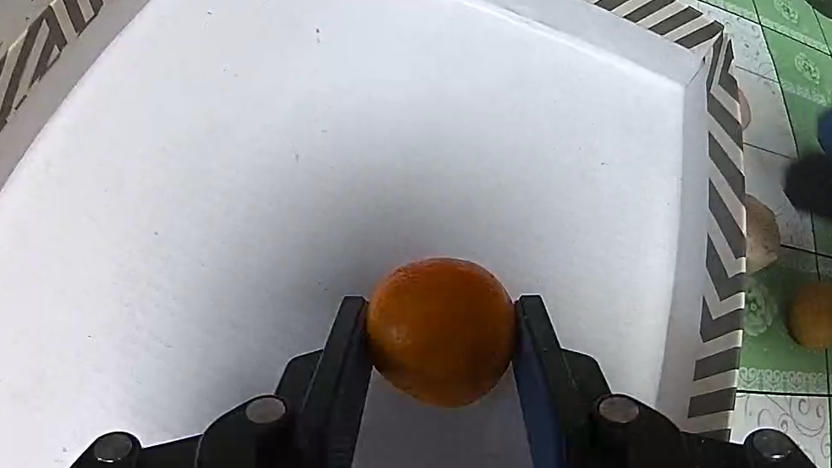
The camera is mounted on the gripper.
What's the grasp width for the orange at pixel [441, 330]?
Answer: 32 millimetres
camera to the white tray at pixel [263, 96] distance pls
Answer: 167 millimetres
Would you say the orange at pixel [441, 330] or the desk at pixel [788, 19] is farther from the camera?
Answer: the desk
